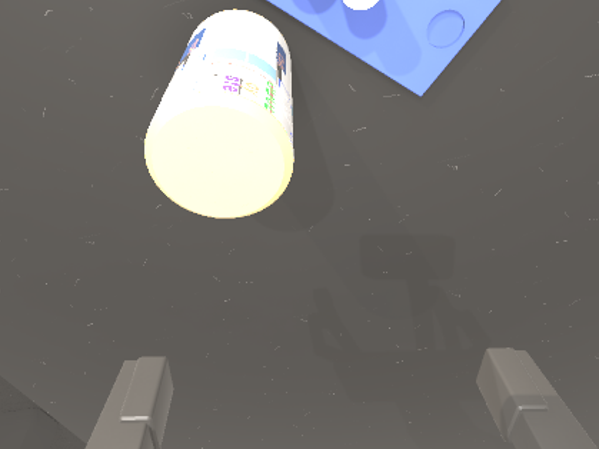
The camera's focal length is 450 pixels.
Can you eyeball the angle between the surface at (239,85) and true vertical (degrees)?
Around 0 degrees.
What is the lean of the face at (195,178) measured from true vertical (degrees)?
Around 90 degrees.
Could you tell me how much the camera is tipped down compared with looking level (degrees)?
Around 49 degrees.
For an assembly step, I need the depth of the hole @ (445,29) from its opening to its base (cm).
Around 0.3 cm.
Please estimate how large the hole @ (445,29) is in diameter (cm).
Around 2.2 cm.
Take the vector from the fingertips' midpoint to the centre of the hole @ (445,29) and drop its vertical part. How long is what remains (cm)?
Around 8.7 cm.
